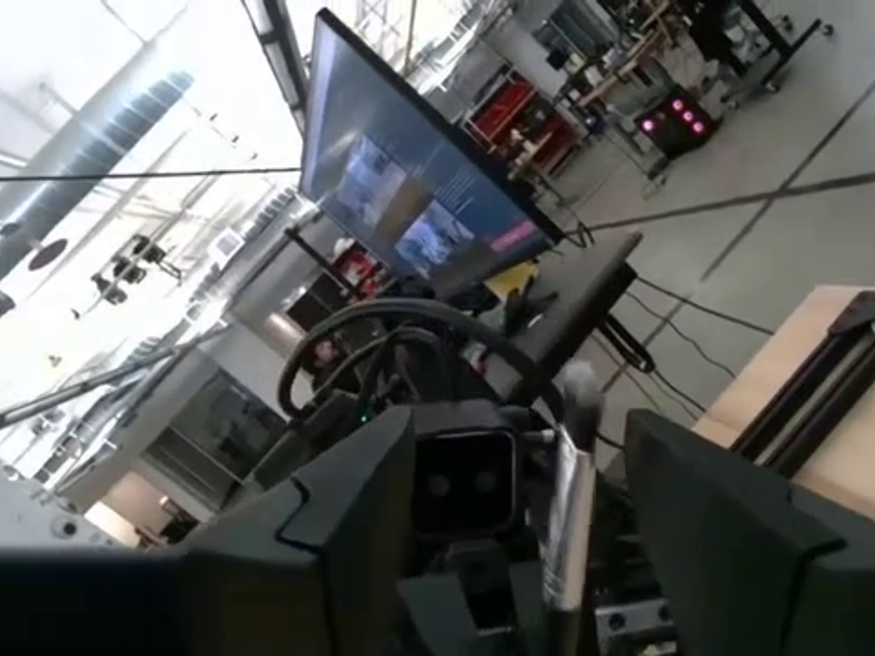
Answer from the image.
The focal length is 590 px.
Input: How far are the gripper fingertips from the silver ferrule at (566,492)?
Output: approximately 0.6 in
